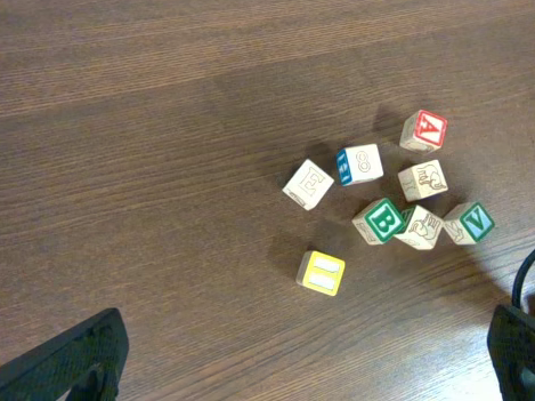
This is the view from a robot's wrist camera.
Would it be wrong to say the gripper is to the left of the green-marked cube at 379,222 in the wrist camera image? no
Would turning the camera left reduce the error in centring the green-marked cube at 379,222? no
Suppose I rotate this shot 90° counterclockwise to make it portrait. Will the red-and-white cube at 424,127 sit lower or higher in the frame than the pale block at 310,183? higher
